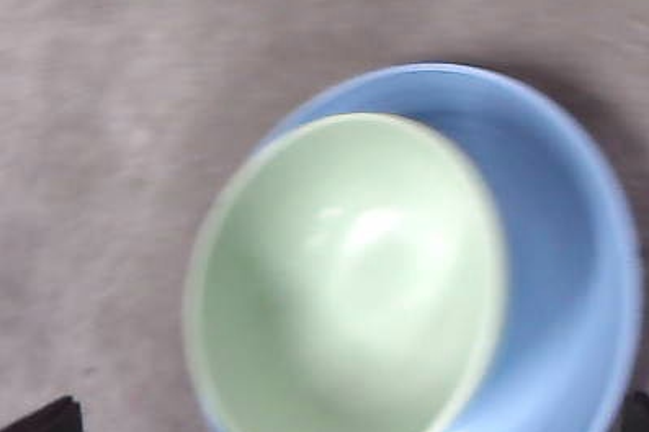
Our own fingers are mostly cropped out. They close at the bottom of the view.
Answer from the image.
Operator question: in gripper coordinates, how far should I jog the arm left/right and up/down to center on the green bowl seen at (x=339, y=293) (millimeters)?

left by 6 / down by 72

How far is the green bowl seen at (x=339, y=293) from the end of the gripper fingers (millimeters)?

214

